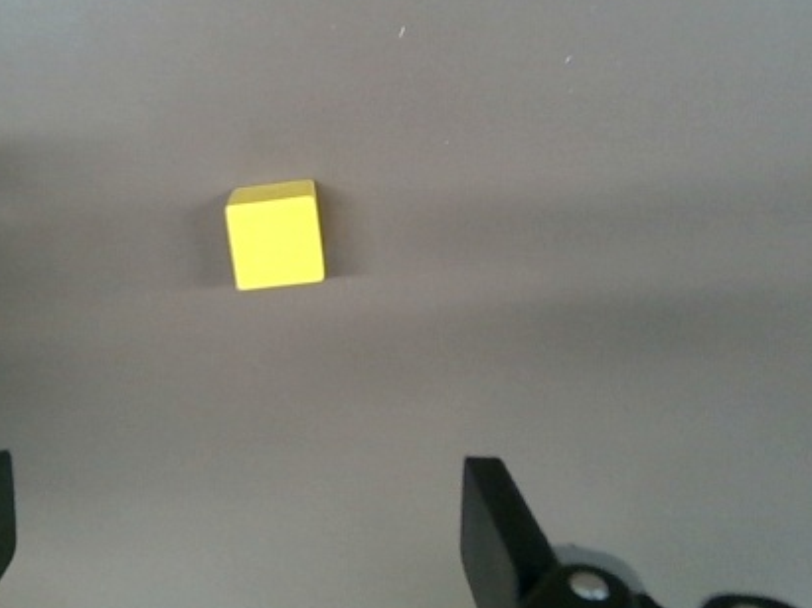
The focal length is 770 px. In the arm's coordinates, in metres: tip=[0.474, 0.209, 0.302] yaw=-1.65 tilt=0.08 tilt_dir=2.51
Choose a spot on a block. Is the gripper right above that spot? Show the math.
Block: at (275, 235)
Spot straight below the gripper: (291, 220)
Gap right in the image: about -0.008 m
Gap up in the image: about -0.009 m
Image right, in the arm's axes = (cos(yaw), sin(yaw)) = (cos(-1.65), sin(-1.65)) = (-0.079, -0.997)
Image up, in the arm's axes = (-sin(yaw), cos(yaw)) = (0.997, -0.079)
Move = gap right * image right + gap up * image up = -0.008 * (-0.079, -0.997) + (-0.009) * (0.997, -0.079) = (-0.008, 0.009) m
New position = tip + move = (0.474, 0.209) + (-0.008, 0.009) = (0.466, 0.218) m
Length of the move = sqrt((-0.008)^2 + 0.009^2) = 0.012 m
Lined up (within 0.02 m)? 0.012 < 0.02, so yes
